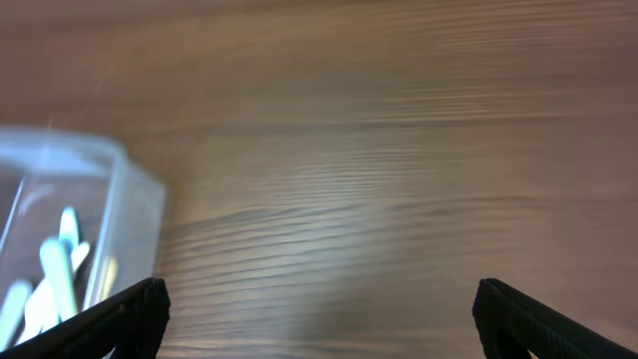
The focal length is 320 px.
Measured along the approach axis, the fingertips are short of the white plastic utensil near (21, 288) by 17 cm.
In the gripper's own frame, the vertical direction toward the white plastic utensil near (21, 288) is down.
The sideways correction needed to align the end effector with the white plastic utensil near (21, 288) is 30 cm to the left.
